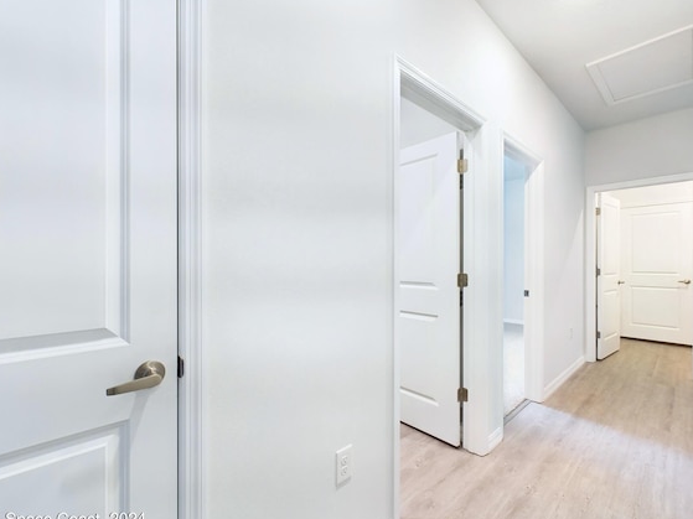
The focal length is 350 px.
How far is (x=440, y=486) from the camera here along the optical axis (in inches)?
73.8

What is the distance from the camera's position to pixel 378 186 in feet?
4.67

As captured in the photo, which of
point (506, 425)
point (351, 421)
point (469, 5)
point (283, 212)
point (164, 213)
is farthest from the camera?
point (506, 425)

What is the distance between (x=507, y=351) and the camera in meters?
4.52

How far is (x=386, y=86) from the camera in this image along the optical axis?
4.74ft

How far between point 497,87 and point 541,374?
91.7 inches

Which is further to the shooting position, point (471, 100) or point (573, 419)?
point (573, 419)

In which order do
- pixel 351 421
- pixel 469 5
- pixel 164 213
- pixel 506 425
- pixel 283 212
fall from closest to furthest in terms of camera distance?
pixel 164 213 < pixel 283 212 < pixel 351 421 < pixel 469 5 < pixel 506 425

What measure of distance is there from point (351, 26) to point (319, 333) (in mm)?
1152

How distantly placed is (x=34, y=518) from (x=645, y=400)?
13.1ft

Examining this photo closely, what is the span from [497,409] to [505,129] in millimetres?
1903

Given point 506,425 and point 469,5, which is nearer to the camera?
point 469,5

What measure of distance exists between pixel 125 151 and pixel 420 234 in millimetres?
1912

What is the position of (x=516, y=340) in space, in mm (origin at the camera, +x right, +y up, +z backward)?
(2519, -1186, -5190)

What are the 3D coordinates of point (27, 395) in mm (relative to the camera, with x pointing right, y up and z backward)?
(-627, -267, -689)

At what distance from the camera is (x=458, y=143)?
216 cm

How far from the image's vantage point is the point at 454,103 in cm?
185

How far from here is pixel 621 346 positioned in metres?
4.89

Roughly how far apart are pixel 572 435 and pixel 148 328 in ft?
9.12

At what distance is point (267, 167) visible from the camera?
40.9 inches

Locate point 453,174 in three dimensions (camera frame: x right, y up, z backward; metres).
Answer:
(0.67, 0.54, -2.17)

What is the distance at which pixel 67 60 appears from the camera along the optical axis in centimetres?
72
